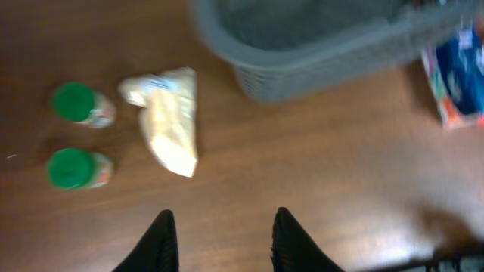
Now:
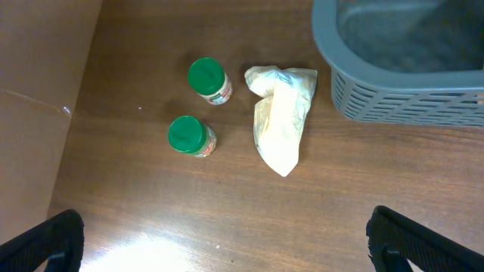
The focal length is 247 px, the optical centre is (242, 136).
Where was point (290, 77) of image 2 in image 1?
[164, 81]
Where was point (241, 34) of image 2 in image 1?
[108, 50]
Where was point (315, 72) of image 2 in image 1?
[188, 69]
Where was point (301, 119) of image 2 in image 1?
[188, 118]
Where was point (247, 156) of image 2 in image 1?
[149, 169]
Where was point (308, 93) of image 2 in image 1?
[189, 92]
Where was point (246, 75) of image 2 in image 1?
[119, 89]
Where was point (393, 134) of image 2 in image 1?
[272, 109]
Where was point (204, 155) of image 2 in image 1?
[103, 183]
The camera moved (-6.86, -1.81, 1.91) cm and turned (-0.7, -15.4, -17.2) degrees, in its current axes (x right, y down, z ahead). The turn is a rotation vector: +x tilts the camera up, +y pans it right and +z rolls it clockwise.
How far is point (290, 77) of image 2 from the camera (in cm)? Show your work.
Match in image 1: (164, 81)
Lens distortion: small
Corrected for the turn = (164, 81) rotated by (0.7, 15.4, 17.2) degrees = (251, 70)
Disparity in x = 251 - 290 = -39 px
Pixels from centre = 251 - 242 = 9 px
Depth = (focal length * move right - pixels from centre * move ahead) / disparity = (247 * (-6.86) - 9 * 1.91) / (-39) = (-1694.42 - 17.19) / (-39) = -1711.61 / (-39) = 43.9 cm
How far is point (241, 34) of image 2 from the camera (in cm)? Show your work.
Match in image 1: (108, 50)
Lens distortion: small
Corrected for the turn = (108, 50) rotated by (0.7, 15.4, 17.2) degrees = (211, 31)
Disparity in x = 211 - 241 = -30 px
Pixels from centre = 211 - 242 = -31 px
Depth = (focal length * move right - pixels from centre * move ahead) / disparity = (247 * (-6.86) - (-31) * 1.91) / (-30) = (-1694.42 - (-59.21)) / (-30) = -1635.21 / (-30) = 54.5 cm
